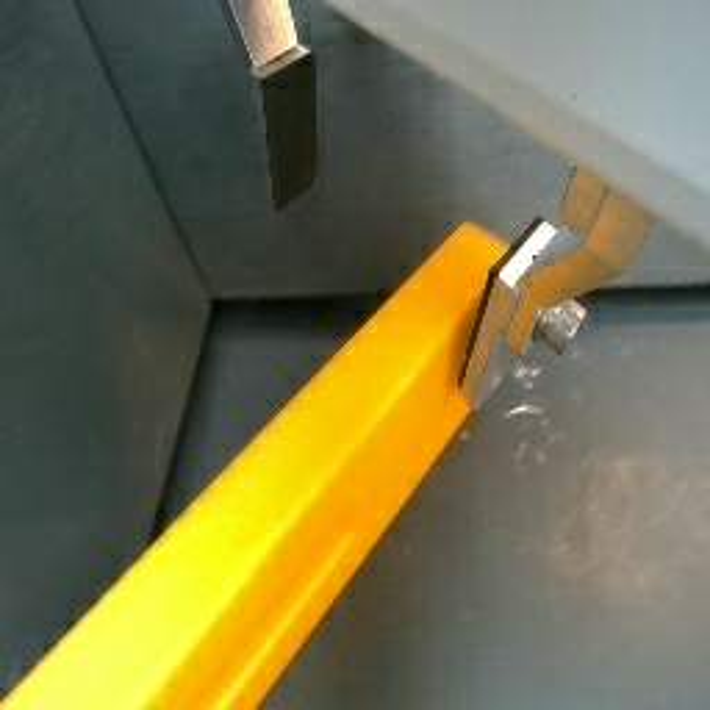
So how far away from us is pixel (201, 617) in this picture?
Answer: 0.085 metres
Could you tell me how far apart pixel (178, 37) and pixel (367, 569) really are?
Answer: 0.187 metres
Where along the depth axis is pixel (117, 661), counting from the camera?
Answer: 0.081 metres
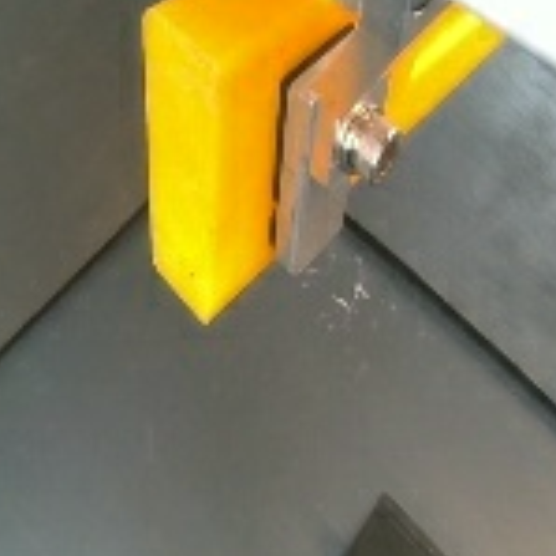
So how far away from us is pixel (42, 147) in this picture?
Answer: 0.339 metres
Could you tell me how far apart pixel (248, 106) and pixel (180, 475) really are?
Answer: 0.245 metres
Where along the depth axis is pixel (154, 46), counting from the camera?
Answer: 0.114 metres
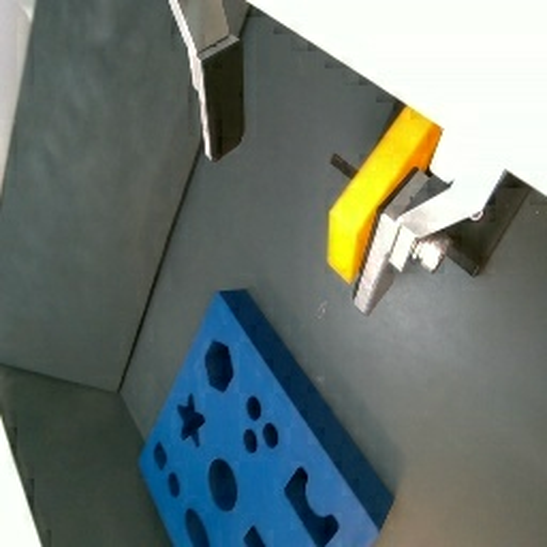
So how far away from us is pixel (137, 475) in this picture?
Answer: 0.485 metres
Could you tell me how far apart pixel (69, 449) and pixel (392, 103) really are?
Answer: 0.529 metres
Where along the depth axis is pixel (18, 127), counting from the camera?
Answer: 0.404 metres
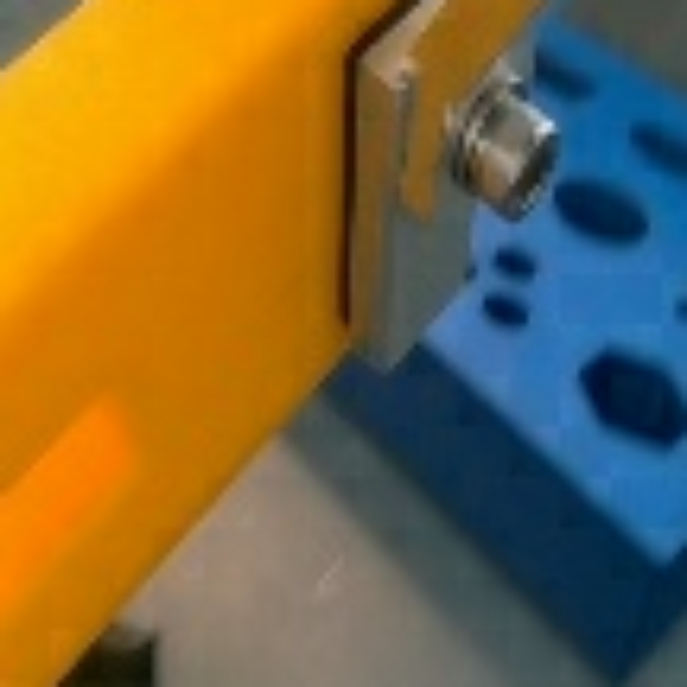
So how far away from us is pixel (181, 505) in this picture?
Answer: 0.146 metres
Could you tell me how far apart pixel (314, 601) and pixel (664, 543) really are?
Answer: 0.119 metres
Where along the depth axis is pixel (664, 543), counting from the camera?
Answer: 0.322 metres
